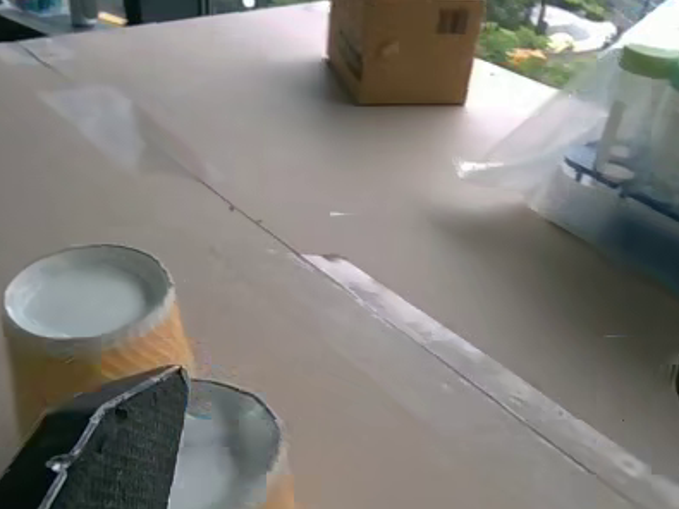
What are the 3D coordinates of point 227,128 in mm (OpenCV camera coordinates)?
(-85, -96, 535)

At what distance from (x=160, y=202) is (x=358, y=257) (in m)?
0.137

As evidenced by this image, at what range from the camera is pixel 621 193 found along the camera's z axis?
386 mm

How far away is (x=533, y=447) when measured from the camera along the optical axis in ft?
0.938

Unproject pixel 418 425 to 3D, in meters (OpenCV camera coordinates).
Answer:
(0.035, 0.076, 0.295)

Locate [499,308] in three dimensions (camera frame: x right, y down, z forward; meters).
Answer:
(0.088, 0.030, 0.365)

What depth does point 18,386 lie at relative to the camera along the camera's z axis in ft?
0.729

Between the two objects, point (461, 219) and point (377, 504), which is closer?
point (377, 504)

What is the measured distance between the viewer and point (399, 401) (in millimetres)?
307

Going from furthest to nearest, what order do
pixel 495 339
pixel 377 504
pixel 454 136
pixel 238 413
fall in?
pixel 454 136, pixel 495 339, pixel 377 504, pixel 238 413

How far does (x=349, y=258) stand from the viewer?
396 millimetres

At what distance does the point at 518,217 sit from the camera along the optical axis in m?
0.443

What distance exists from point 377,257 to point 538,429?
14.6 cm

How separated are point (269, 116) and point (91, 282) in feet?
1.150

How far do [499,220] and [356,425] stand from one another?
19.8cm

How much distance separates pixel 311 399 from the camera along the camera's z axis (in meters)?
0.307

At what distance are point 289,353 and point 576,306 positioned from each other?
162mm

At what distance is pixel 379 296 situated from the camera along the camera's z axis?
0.370 metres

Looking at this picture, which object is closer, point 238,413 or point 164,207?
point 238,413

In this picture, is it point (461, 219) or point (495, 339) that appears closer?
point (495, 339)

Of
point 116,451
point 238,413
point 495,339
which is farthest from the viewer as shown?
point 495,339

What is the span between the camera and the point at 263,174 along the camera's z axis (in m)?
0.474

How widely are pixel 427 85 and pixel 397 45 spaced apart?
4.2 centimetres
